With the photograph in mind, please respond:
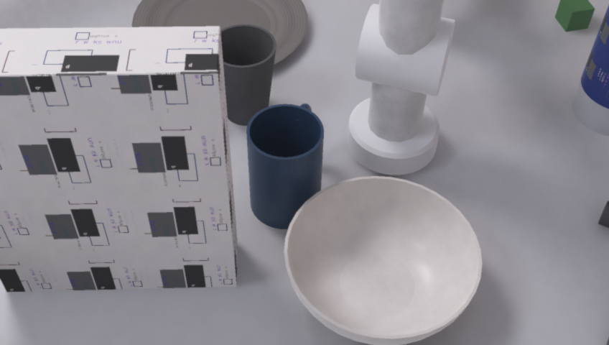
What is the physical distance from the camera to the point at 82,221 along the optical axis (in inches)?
26.83

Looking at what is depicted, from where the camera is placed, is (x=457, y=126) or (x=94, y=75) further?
(x=457, y=126)

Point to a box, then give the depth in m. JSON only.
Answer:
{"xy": [115, 159], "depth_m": 0.623}

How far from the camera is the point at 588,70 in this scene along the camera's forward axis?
89.4 cm

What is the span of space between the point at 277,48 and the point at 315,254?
328 mm

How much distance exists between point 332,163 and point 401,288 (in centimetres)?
18.1

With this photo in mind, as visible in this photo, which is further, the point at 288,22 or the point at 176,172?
the point at 288,22

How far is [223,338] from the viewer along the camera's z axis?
0.732 meters

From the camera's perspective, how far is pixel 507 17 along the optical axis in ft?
3.490

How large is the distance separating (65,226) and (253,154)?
0.614 ft

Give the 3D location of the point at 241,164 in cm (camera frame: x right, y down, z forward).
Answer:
(-7.1, -0.9, 87.7)

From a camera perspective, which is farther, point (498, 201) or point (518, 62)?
point (518, 62)

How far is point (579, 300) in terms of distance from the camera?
0.767 m

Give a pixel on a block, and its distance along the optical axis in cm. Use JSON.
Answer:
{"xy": [574, 14], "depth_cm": 102.5}

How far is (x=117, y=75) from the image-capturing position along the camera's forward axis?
0.556 metres

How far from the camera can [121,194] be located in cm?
65.6

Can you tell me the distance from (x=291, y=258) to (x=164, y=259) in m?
0.120

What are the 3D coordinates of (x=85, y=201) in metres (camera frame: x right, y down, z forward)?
(-0.187, 0.025, 0.661)

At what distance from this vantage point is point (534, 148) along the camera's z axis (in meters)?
0.902
